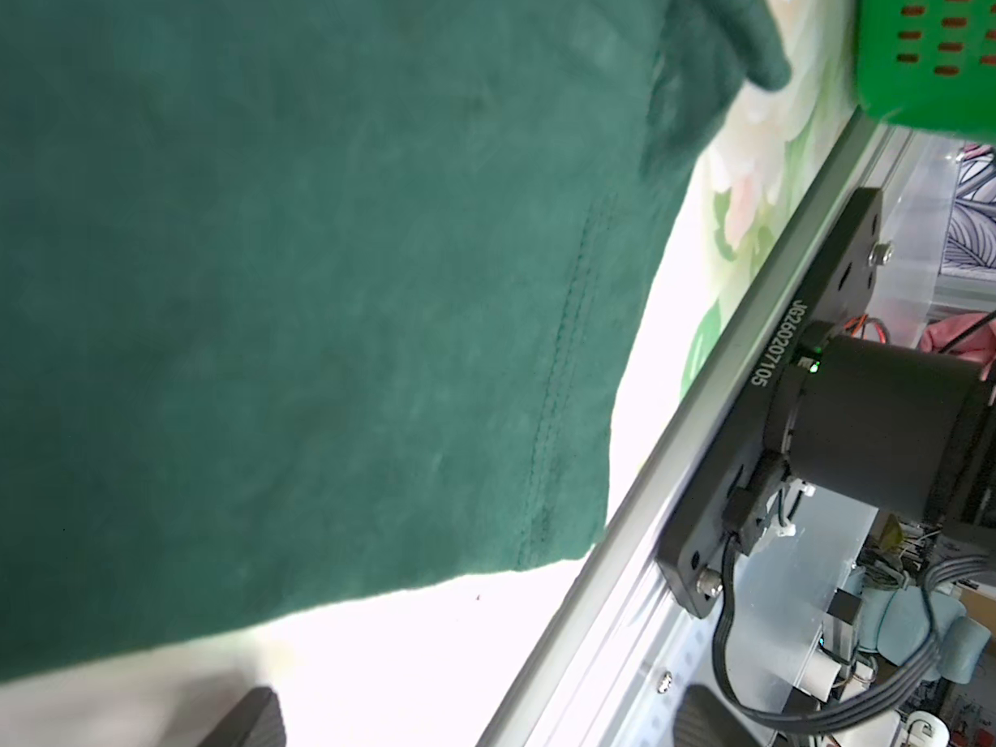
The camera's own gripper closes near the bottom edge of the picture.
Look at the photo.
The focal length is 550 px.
My camera shows the green cloth at (x=196, y=234); should I move up or down in this frame to point straight at it?
Answer:
up
How far laterally do the gripper fingers have to travel to be aligned with the green cloth at (x=196, y=234)? In millimeters, please.
Answer:
left by 36
